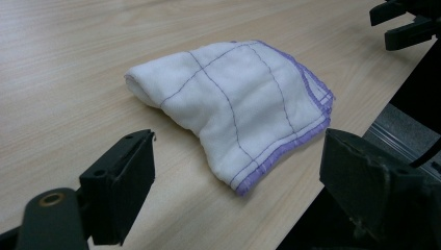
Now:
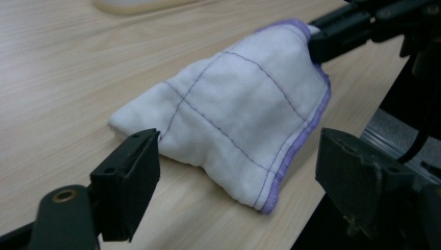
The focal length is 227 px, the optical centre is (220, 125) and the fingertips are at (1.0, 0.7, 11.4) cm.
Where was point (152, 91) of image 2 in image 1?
[175, 56]
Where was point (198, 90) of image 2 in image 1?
[218, 64]
